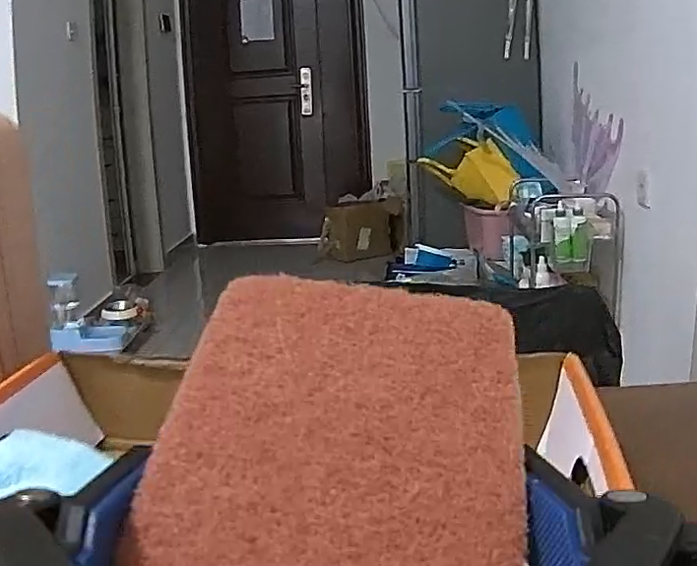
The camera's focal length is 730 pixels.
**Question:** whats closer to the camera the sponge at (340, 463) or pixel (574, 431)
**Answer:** The sponge at (340, 463)

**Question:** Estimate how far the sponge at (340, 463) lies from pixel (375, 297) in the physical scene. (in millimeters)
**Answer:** Approximately 46mm

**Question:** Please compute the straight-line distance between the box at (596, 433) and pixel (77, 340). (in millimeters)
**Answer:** Approximately 2681mm

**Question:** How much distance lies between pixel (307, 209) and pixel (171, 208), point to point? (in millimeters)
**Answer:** Approximately 920mm

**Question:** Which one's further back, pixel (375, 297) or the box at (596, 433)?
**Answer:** The box at (596, 433)

